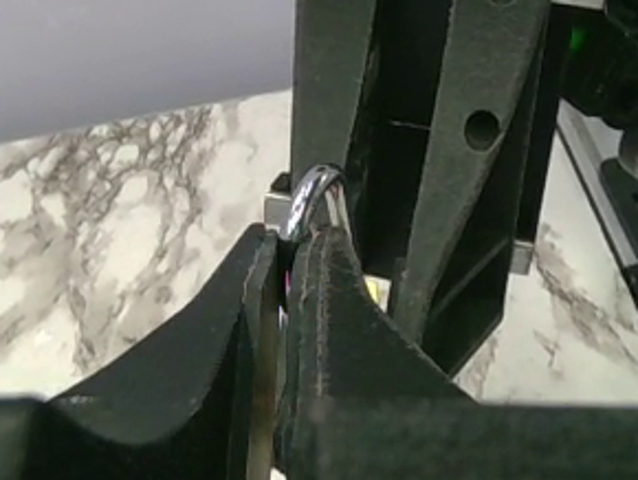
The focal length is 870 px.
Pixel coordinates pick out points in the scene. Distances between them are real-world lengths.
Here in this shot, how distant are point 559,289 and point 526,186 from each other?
0.34 metres

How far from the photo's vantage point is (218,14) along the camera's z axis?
2.352 ft

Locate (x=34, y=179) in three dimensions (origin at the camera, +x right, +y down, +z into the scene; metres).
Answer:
(-0.232, -0.050, 0.706)

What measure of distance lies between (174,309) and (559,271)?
25.9 centimetres

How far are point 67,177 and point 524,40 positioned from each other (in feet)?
1.87

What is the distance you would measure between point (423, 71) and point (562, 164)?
1.443ft

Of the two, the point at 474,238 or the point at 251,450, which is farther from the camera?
the point at 474,238

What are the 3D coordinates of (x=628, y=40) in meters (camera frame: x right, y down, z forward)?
(0.110, -0.071, 0.299)

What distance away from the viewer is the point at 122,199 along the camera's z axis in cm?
67.4

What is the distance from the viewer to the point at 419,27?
20.9cm

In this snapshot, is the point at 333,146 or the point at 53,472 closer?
the point at 53,472

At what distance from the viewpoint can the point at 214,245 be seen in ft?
2.06

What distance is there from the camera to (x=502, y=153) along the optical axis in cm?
20.7

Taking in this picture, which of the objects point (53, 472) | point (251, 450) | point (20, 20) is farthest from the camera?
point (20, 20)

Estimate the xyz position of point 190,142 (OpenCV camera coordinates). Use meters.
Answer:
(-0.105, -0.081, 0.707)

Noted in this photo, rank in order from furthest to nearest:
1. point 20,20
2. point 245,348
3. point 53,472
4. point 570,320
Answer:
point 20,20
point 570,320
point 245,348
point 53,472

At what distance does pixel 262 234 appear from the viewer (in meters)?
0.14

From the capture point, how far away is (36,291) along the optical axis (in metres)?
0.63

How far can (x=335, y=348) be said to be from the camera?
9.2 centimetres

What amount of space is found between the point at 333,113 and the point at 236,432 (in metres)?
0.14

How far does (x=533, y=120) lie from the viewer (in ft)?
0.73

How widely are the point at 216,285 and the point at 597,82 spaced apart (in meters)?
0.23

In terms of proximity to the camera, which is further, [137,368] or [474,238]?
[474,238]
